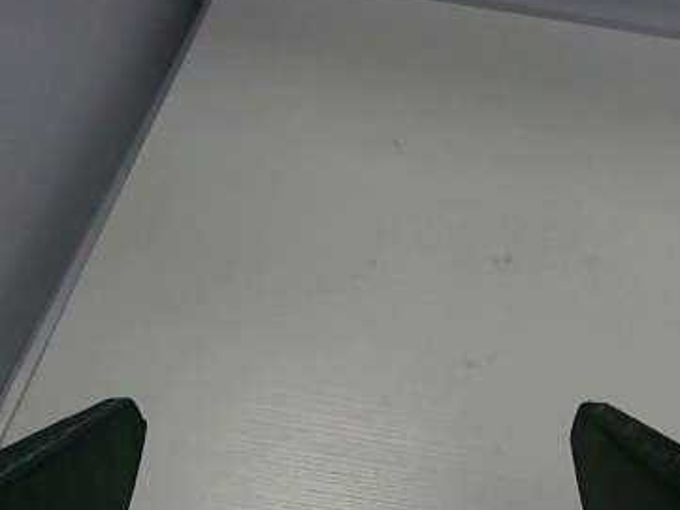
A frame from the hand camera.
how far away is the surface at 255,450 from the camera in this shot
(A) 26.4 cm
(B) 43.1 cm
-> (B)
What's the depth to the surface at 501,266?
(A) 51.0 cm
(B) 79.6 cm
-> (A)
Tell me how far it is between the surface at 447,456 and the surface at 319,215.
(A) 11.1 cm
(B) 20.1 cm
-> (B)
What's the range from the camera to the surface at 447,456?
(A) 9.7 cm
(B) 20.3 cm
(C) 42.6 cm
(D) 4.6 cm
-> (C)
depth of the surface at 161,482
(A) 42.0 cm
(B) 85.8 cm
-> (A)
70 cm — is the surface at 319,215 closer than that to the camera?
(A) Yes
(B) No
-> (A)
